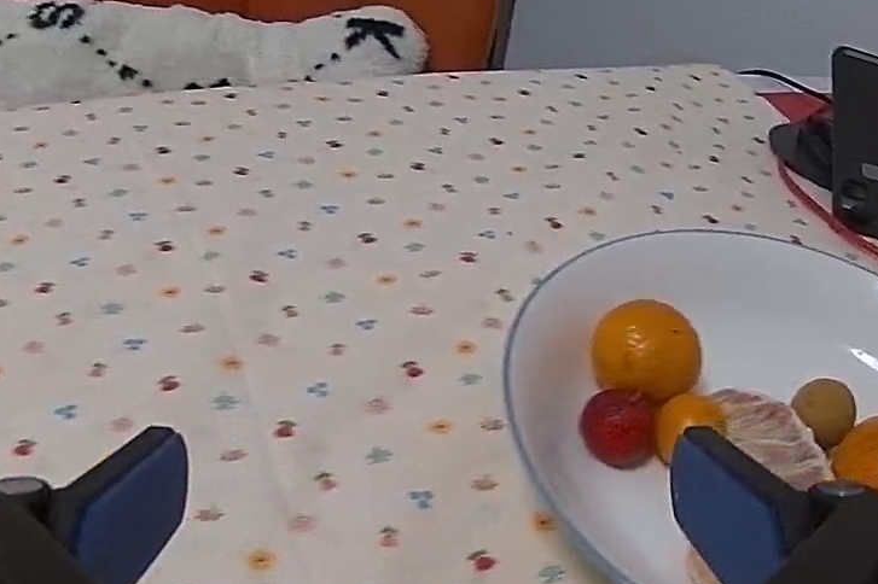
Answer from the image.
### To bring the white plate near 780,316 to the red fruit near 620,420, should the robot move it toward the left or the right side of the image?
Left

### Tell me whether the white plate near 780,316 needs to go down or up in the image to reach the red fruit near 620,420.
Down

